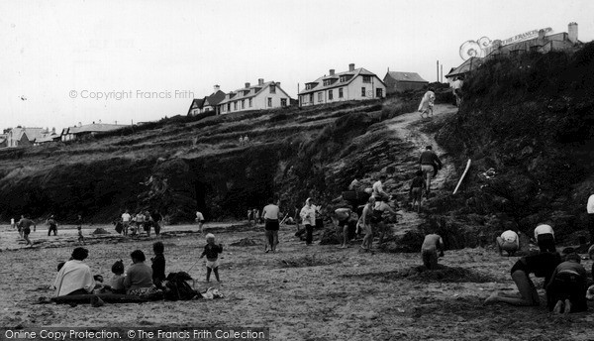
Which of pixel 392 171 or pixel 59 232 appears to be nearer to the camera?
pixel 392 171

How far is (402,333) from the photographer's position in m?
8.96

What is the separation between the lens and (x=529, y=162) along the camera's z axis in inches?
936

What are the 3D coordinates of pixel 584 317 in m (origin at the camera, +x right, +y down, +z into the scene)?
(4.24, 2.17, 9.52)

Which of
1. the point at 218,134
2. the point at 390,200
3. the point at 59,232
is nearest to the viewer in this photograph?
the point at 390,200

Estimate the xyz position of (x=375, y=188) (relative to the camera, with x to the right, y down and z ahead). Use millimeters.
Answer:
(2747, 639, 22531)

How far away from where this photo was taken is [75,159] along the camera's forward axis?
244 feet

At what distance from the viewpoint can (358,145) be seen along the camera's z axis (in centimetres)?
3666

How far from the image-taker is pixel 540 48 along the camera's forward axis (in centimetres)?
2866

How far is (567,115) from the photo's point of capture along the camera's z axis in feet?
79.6

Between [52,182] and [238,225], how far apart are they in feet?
102

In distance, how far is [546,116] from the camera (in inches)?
981

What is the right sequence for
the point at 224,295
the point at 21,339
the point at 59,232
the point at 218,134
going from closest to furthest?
1. the point at 21,339
2. the point at 224,295
3. the point at 59,232
4. the point at 218,134

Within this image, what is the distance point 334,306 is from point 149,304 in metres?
3.27

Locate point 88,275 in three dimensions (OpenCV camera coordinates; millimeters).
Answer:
(-3793, 1901, 11750)

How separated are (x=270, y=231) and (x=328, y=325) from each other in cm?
1215

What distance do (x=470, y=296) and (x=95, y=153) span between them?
69.4m

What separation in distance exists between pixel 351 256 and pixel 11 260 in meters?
11.9

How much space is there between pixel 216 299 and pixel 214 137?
59252 mm

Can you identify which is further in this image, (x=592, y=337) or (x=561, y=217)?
(x=561, y=217)

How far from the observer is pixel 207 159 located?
2452 inches

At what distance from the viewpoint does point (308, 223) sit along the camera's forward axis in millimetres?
24094

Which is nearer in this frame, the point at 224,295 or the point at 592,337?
the point at 592,337
